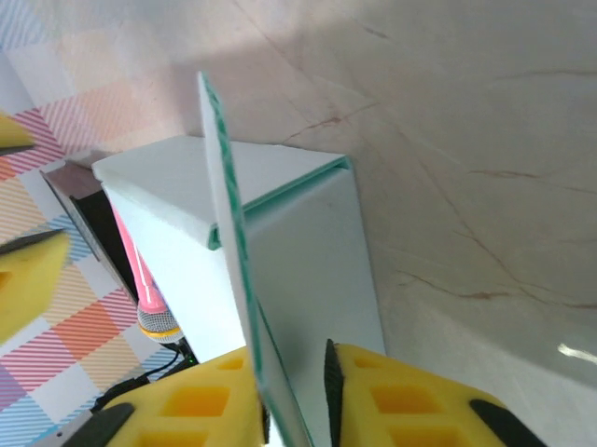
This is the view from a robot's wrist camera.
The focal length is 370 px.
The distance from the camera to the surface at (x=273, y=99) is 10.5 cm.
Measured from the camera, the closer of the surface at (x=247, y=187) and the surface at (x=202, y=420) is the surface at (x=202, y=420).
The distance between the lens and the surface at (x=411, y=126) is 7.5 cm.
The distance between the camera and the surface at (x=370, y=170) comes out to 9.0 cm.
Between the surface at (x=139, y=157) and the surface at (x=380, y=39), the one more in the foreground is the surface at (x=380, y=39).
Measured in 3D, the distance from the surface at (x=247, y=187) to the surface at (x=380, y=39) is 4.2 cm.
